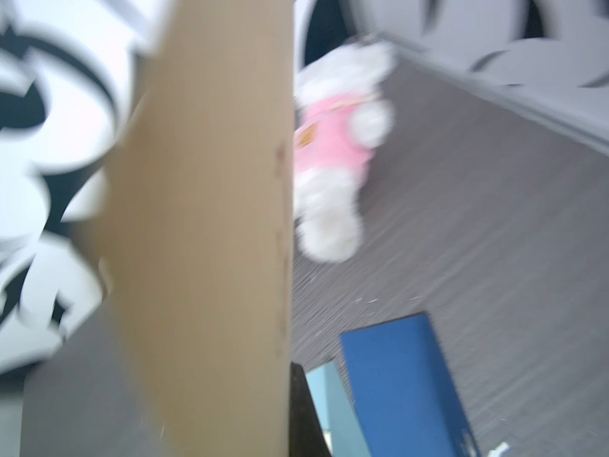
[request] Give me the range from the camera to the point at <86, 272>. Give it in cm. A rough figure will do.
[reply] approximately 54 cm
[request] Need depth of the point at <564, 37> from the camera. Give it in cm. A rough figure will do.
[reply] approximately 32 cm
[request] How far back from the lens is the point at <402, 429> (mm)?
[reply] approximately 272 mm
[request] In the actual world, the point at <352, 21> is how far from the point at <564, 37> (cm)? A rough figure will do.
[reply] approximately 34 cm
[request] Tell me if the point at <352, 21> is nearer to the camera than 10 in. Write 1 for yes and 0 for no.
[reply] 0
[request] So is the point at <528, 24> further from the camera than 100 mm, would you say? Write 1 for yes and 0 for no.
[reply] 1
